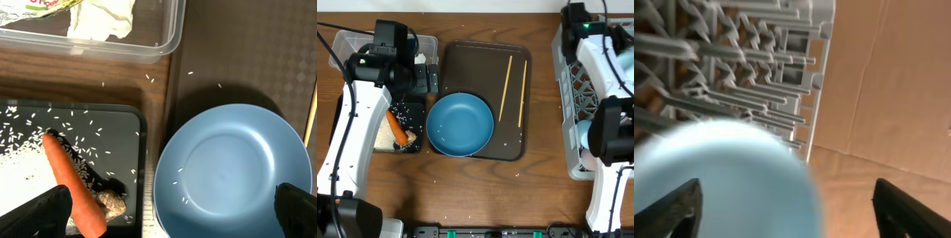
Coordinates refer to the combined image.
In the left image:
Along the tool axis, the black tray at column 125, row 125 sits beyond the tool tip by 18 cm.
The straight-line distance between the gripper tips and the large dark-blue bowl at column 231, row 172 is 23 cm.
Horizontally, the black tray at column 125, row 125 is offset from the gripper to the left.
